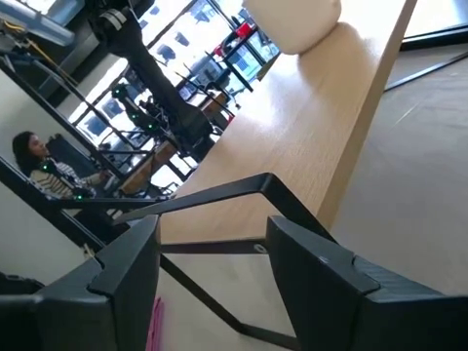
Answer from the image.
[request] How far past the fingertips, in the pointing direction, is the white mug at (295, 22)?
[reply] The white mug at (295, 22) is 0.283 meters ahead.
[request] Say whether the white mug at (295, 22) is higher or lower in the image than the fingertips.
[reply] The white mug at (295, 22) is higher in the image.
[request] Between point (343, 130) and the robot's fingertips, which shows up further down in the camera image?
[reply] In the camera image, the robot's fingertips appear further down.
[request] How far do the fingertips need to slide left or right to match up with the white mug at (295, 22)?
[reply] Maybe 0.102 meters to the right.
